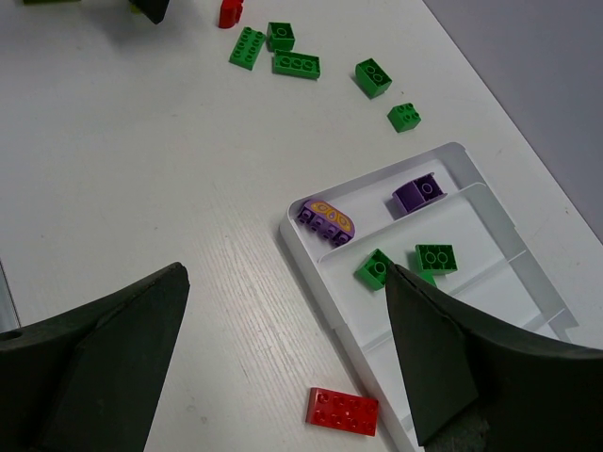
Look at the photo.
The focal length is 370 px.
How far is the surface at column 23, row 292 from where the picture was taken? (Unit: centimeters)
Answer:
32.8
Which is farther away in this picture, the surface at column 410, row 238 or the surface at column 519, row 185?
Answer:
surface at column 519, row 185
How much is the distance from the surface at column 23, row 292 to the surface at column 519, row 185? (Unit: centimeters)
Answer:
62.5
closest to cam between the surface at column 293, row 257 and the surface at column 445, row 75?
Answer:
surface at column 293, row 257
How far off is the surface at column 391, row 22 from whoever took this picture? (Unit: centimeters)
Answer:
60.8
The surface at column 457, row 239 is how far from the camera? (Unit: centimeters)
Answer:
47.1
What's the distance between the surface at column 457, row 239 and the surface at column 293, row 257? (Unit: centimeters)
Answer:
21.9
